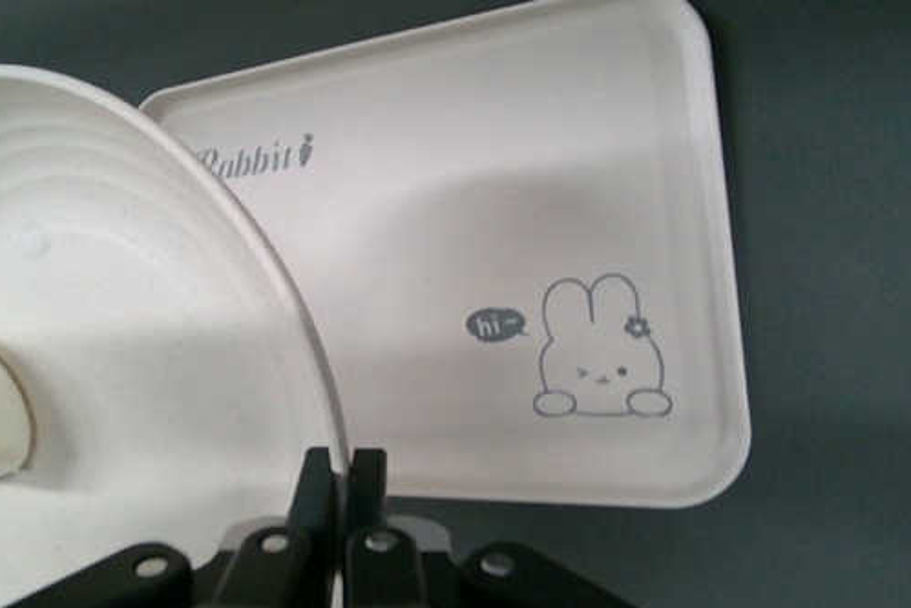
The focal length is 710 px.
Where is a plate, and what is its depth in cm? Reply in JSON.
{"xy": [488, 192], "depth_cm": 32.3}
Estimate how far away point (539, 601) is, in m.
0.102
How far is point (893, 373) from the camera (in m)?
0.266
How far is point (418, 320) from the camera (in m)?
0.339
